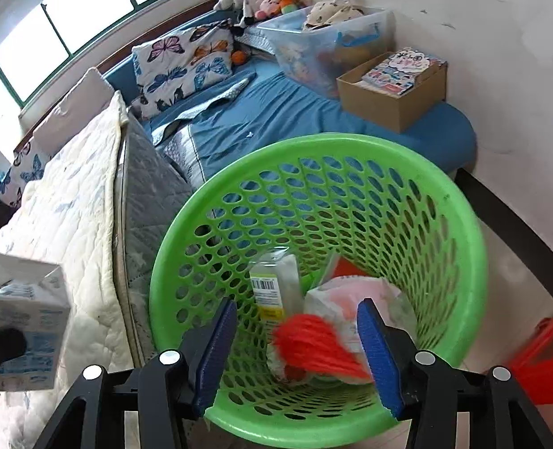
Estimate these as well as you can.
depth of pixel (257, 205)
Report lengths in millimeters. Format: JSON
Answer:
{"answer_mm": 312}
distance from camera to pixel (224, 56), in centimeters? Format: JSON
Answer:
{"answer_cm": 127.8}
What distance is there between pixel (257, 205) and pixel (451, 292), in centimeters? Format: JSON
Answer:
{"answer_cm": 21.9}
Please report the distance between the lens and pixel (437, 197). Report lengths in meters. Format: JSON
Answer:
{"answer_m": 0.196}
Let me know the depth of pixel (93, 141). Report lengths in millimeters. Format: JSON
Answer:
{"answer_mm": 450}
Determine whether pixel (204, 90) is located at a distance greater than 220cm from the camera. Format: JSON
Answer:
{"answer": false}
